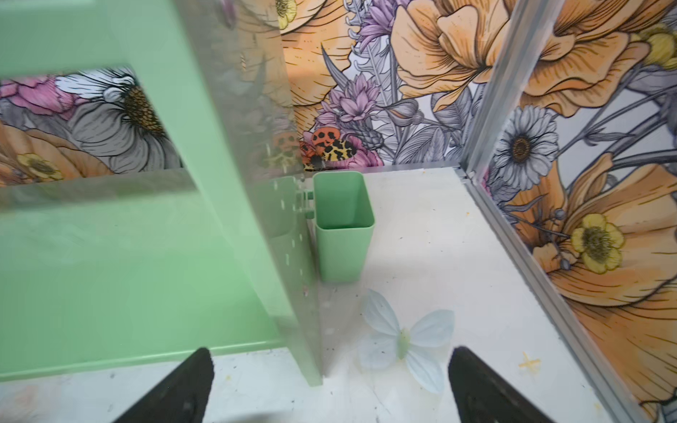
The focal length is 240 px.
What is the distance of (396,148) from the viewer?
0.496 metres

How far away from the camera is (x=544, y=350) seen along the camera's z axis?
0.843 feet

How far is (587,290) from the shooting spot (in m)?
0.311

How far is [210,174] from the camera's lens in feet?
0.204

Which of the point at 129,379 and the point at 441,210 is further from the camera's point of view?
the point at 441,210

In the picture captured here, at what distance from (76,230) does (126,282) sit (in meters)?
0.096

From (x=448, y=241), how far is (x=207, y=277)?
313 millimetres

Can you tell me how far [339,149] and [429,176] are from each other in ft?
0.585

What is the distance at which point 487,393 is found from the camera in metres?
0.070

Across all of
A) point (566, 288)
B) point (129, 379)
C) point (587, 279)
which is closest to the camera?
point (129, 379)

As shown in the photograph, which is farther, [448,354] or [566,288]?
[566,288]

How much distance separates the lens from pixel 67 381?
0.242m

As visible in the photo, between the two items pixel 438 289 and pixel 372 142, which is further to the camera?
pixel 372 142

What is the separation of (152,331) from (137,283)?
44 millimetres

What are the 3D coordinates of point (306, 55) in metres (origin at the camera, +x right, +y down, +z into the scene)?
(-0.049, -0.219, 0.374)

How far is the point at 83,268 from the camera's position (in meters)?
0.183

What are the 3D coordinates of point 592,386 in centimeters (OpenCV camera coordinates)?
(24.7, 15.9, 23.6)

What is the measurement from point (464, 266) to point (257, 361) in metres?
0.278

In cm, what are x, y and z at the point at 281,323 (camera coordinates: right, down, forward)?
(-3.0, 5.5, 12.3)

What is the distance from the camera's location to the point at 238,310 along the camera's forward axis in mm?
157

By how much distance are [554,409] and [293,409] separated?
0.797ft

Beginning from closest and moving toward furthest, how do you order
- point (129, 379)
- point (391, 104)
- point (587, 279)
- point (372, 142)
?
point (129, 379) → point (587, 279) → point (391, 104) → point (372, 142)

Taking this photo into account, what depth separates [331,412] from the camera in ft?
0.723
